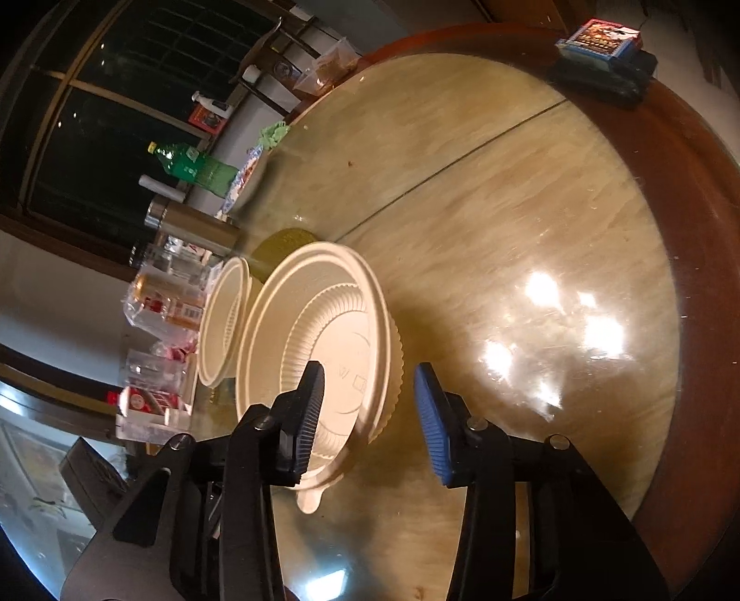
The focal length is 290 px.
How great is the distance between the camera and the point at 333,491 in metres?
0.20

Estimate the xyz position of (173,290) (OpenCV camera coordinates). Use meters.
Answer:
(-0.380, -0.024, 0.469)

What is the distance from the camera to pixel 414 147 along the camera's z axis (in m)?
0.25

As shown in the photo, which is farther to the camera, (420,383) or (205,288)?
(205,288)

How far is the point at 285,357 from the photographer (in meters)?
0.21

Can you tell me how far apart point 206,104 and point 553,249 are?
161.4cm

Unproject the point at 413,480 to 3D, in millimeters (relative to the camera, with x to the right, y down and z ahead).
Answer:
(31, 119, 162)

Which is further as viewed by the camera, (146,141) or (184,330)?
(146,141)

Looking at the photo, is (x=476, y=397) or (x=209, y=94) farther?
(x=209, y=94)

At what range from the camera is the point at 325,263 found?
0.561 feet

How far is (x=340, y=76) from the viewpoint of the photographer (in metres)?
0.51

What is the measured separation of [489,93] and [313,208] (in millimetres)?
254

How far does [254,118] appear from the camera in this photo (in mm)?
1225

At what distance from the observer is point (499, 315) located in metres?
0.16

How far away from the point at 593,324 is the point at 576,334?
0.45 inches

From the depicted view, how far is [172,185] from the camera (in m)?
1.20

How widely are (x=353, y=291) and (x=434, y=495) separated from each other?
0.15 m

